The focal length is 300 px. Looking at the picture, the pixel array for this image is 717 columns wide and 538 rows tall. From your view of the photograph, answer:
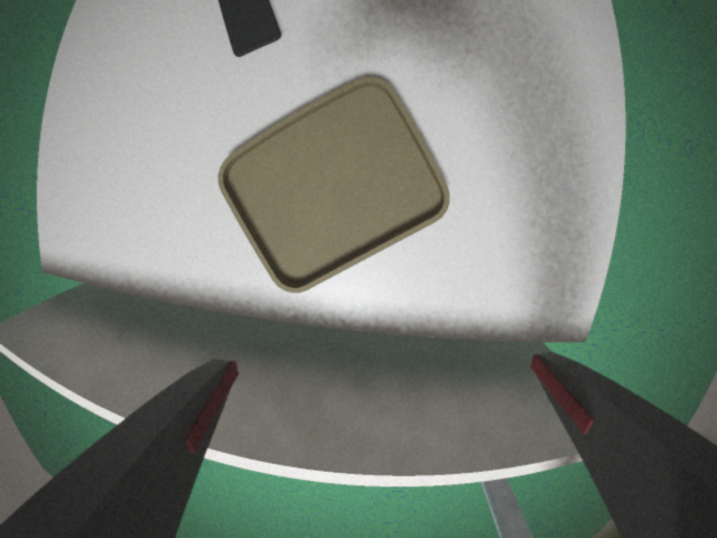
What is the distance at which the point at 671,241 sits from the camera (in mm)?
1072

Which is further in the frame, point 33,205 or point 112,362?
point 33,205

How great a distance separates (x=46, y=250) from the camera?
0.376m

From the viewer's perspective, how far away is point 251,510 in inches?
62.76

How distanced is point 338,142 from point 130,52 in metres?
0.408

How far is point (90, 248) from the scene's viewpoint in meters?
0.376

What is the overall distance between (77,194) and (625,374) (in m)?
2.578

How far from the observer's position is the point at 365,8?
292 millimetres

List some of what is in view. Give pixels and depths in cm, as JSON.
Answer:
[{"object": "tray", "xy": [334, 185], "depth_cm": 35.5}, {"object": "phone", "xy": [249, 25], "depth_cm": 28.9}]

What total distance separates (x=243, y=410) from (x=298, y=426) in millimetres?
69

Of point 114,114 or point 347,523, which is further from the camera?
point 347,523

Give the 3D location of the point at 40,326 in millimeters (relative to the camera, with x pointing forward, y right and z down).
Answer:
(320, -597, 109)

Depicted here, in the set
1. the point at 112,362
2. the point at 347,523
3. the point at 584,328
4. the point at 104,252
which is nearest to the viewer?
the point at 112,362

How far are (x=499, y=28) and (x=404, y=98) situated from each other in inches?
7.73

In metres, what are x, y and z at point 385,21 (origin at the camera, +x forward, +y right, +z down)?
(0.298, 0.036, -0.328)

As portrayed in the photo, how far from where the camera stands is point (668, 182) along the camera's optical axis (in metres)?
0.985

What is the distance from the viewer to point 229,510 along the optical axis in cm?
161.7

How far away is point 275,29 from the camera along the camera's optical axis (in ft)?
0.962
